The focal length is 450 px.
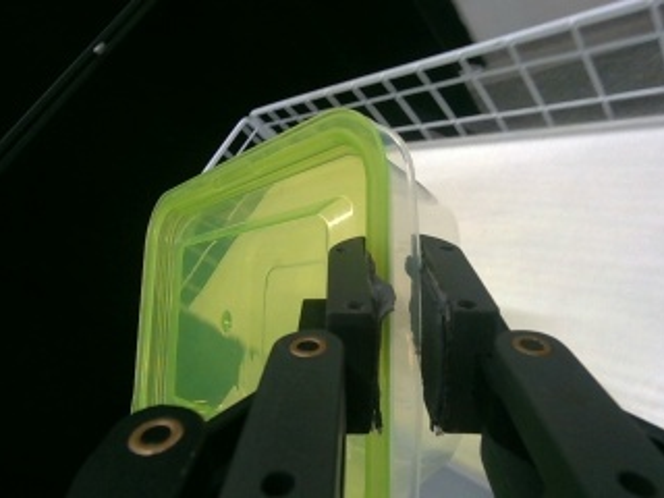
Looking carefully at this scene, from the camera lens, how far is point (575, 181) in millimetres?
182

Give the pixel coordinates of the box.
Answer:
[256,312]

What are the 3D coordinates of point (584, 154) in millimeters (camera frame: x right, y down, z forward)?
(108, -40, 187)

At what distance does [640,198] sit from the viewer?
15.7 cm

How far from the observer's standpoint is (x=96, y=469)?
0.05m

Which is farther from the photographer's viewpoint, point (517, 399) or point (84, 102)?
point (84, 102)

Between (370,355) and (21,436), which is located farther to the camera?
(21,436)

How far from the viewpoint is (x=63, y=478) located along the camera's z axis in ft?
3.56

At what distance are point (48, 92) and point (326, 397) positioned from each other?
115.9 cm

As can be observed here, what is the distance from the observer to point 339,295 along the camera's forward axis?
85 mm

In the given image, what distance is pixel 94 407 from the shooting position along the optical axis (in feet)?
3.72

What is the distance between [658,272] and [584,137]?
0.256ft

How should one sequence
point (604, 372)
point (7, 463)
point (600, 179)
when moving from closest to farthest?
1. point (604, 372)
2. point (600, 179)
3. point (7, 463)

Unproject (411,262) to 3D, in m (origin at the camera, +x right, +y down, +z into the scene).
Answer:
(0.018, 0.003, 0.101)

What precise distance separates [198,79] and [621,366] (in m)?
1.27

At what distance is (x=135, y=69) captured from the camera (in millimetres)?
1102

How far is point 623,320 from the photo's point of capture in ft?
0.45
